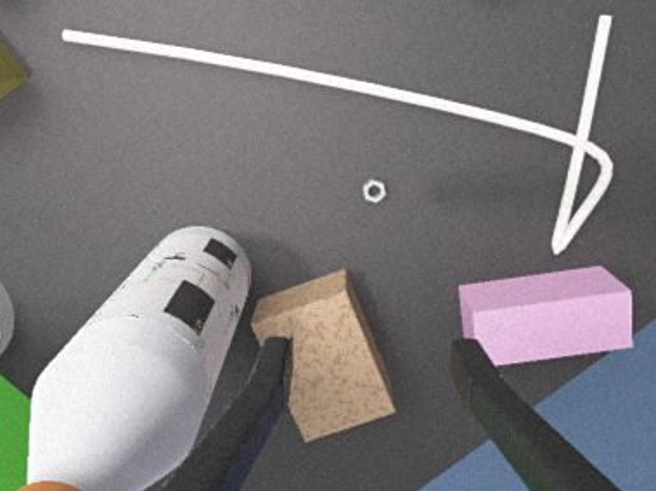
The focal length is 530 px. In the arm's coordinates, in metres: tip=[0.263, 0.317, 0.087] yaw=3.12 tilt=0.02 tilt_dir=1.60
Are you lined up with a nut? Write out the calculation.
Nut: at (378, 196)
Where the gripper would land: (352, 191)
Gap right in the image ≈ 0.016 m
Gap up in the image ≈ -0.001 m
Image right, in the arm's axes = (cos(yaw), sin(yaw)) = (cos(3.12), sin(3.12)) = (-1.000, 0.022)
Image up, in the arm's axes = (-sin(yaw), cos(yaw)) = (-0.022, -1.000)
Move = gap right × image right + gap up × image up = 0.016 × (-1.000, 0.022) + (-0.001) × (-0.022, -1.000) = (-0.016, 0.001) m
Goal = tip + move = (0.263, 0.317) + (-0.016, 0.001) = (0.247, 0.318) m
Distance to move = √((-0.016)² + 0.001²) = 0.016 m
Lined up (within 0.02 m)? 0.016 < 0.02, so yes
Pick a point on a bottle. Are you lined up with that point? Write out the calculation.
Bottle: at (135, 377)
Where the gripper would land: (352, 191)
Gap right in the image ≈ -0.086 m
Gap up in the image ≈ -0.033 m
Image right, in the arm's axes = (cos(yaw), sin(yaw)) = (cos(3.12), sin(3.12)) = (-1.000, 0.022)
Image up, in the arm's axes = (-sin(yaw), cos(yaw)) = (-0.022, -1.000)
Move = gap right × image right + gap up × image up = -0.086 × (-1.000, 0.022) + (-0.033) × (-0.022, -1.000) = (0.087, 0.031) m
Goal = tip + move = (0.263, 0.317) + (0.087, 0.031) = (0.350, 0.348) m
Distance to move = √(0.087² + 0.031²) = 0.092 m
Lined up (within 0.02 m)? 0.092 ≥ 0.02, so no
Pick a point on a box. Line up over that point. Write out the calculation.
Box: at (328, 355)
Where the gripper would land: (352, 191)
Gap right in the image ≈ -0.015 m
Gap up in the image ≈ -0.096 m
Image right, in the arm's axes = (cos(yaw), sin(yaw)) = (cos(3.12), sin(3.12)) = (-1.000, 0.022)
Image up, in the arm's axes = (-sin(yaw), cos(yaw)) = (-0.022, -1.000)
Move = gap right × image right + gap up × image up = -0.015 × (-1.000, 0.022) + (-0.096) × (-0.022, -1.000) = (0.017, 0.096) m
Goal = tip + move = (0.263, 0.317) + (0.017, 0.096) = (0.280, 0.413) m
Distance to move = √(0.017² + 0.096²) = 0.097 m
Lined up to begin with (within 0.02 m)? 0.097 ≥ 0.02, so no
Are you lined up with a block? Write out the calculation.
Block: at (547, 315)
Where the gripper would land: (352, 191)
Gap right in the image ≈ 0.118 m
Gap up in the image ≈ -0.066 m
Image right, in the arm's axes = (cos(yaw), sin(yaw)) = (cos(3.12), sin(3.12)) = (-1.000, 0.022)
Image up, in the arm's axes = (-sin(yaw), cos(yaw)) = (-0.022, -1.000)
Move = gap right × image right + gap up × image up = 0.118 × (-1.000, 0.022) + (-0.066) × (-0.022, -1.000) = (-0.117, 0.069) m
Goal = tip + move = (0.263, 0.317) + (-0.117, 0.069) = (0.146, 0.386) m
Distance to move = √((-0.117)² + 0.069²) = 0.136 m
Lined up (within 0.02 m)? 0.136 ≥ 0.02, so no
